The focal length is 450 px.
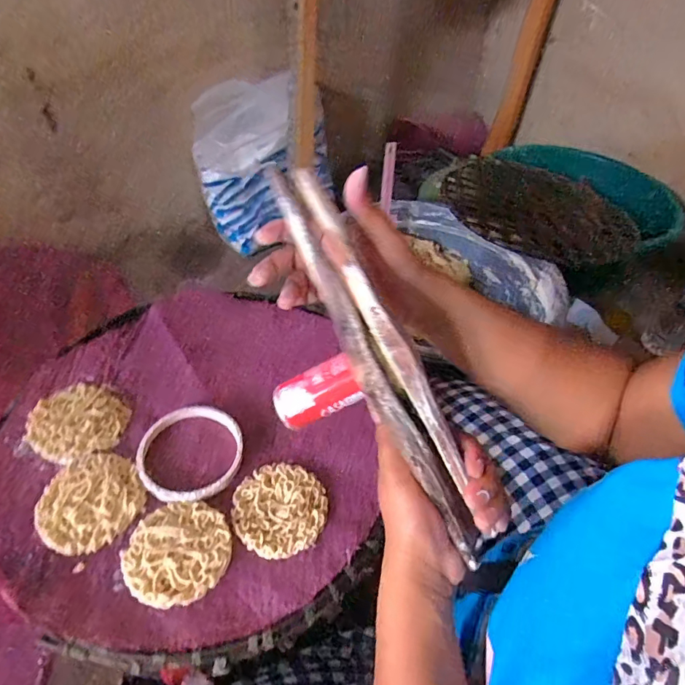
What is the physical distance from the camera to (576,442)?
1.210 feet

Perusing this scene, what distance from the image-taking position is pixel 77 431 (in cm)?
40.5

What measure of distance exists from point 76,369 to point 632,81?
3.823 ft

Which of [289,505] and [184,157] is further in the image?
[184,157]

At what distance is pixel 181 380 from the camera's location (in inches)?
18.26

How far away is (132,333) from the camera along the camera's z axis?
1.619 ft

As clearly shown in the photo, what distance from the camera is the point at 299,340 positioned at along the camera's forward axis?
51.2 cm

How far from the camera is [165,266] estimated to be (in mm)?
978

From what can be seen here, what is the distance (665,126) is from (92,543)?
51.68 inches

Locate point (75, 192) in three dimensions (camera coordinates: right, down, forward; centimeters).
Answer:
(-49.4, -27.9, 84.5)

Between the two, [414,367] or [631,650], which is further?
[414,367]

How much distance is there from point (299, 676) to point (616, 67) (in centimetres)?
119.8

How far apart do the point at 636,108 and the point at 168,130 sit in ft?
3.31

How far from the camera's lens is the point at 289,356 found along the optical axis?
19.64 inches

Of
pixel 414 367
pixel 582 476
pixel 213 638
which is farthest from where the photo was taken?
pixel 582 476

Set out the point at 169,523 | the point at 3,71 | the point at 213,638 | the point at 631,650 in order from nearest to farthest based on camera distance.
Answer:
the point at 631,650
the point at 213,638
the point at 169,523
the point at 3,71

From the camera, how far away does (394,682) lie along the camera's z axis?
26.7cm

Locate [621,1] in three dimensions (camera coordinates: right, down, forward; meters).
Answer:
(0.508, -0.621, 0.787)

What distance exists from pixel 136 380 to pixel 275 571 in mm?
233

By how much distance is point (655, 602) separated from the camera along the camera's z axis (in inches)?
8.15

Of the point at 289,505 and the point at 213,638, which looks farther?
the point at 289,505

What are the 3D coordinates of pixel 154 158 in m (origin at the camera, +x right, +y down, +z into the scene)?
(-0.359, -0.354, 0.867)

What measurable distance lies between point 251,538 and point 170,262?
29.93 inches
